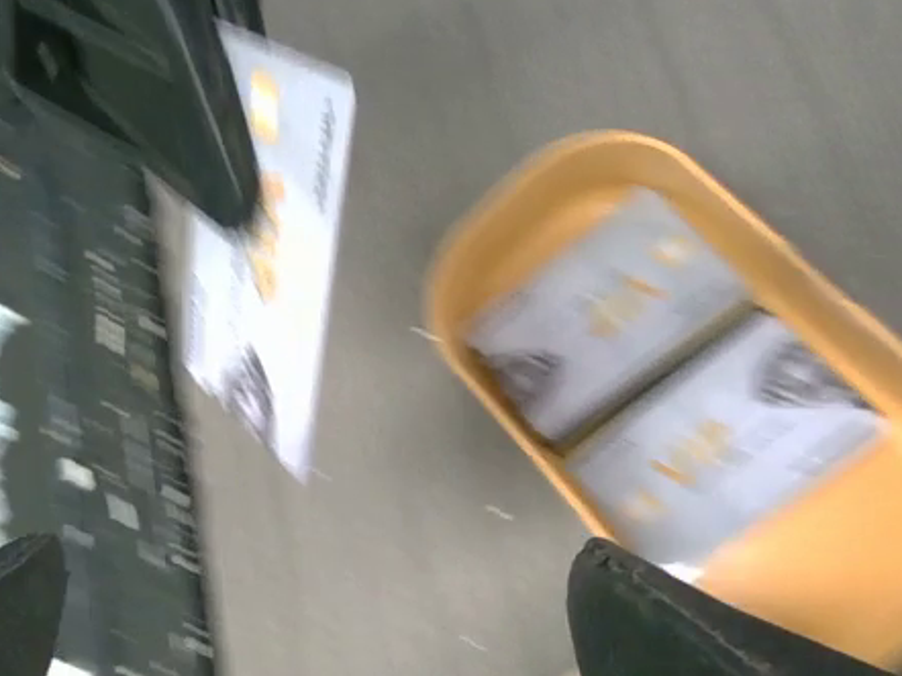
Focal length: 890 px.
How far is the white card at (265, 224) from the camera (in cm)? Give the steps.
True size ≈ 8.2 cm
Edge pixels: (241, 420), (287, 49)
Size in the image = sqrt((287 - 241)^2 + (420 - 49)^2) = 374 px
Distance = focal length * true size / size in the image = 890 * 8.2 / 374 = 19.5 cm
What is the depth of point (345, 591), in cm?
35.4
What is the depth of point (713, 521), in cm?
29.5
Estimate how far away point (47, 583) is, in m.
0.145
